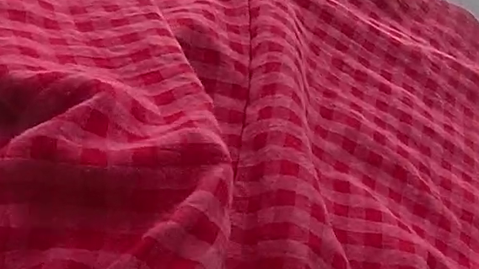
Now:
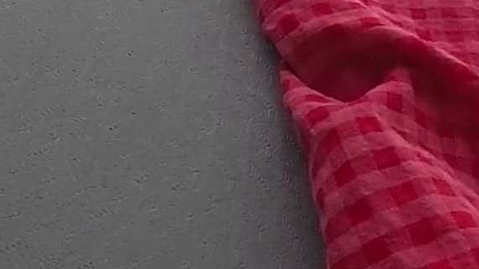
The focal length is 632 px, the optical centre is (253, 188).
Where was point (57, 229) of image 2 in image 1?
out of view
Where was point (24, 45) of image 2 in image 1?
out of view
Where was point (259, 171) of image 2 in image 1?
hidden
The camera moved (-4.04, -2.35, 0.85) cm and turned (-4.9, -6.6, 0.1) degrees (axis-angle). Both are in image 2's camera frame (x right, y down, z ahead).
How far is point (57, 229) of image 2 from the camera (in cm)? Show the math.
Match in image 1: out of view, so can't triangulate
Depth ≈ 21.4 cm
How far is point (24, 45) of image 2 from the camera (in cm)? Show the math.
Match in image 1: out of view, so can't triangulate
Depth ≈ 24.5 cm
